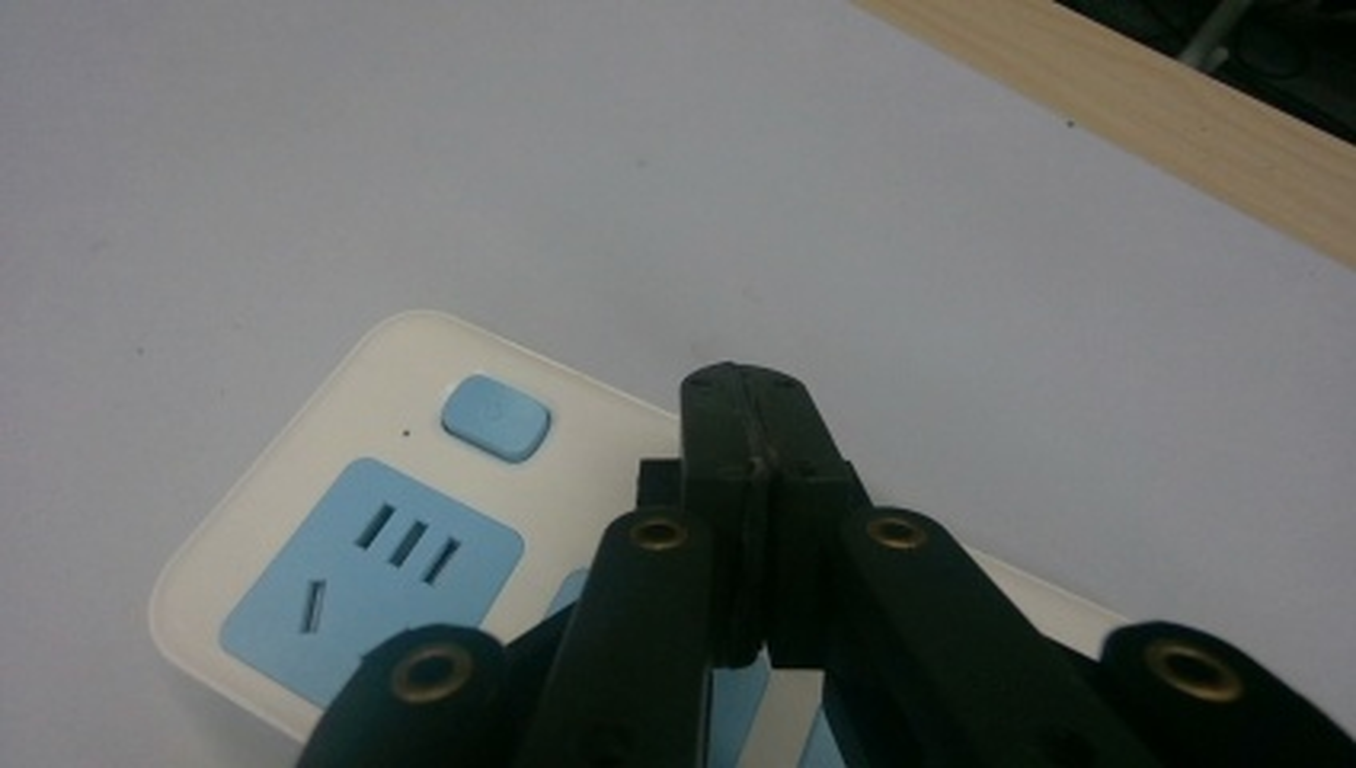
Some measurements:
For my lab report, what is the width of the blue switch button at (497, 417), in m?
0.011 m
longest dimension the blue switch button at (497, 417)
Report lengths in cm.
1.9 cm
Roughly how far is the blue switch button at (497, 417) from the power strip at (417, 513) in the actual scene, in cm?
2.0 cm
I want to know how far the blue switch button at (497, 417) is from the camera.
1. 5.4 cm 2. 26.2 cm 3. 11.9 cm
3.
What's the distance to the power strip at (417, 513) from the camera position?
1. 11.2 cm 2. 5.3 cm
1.
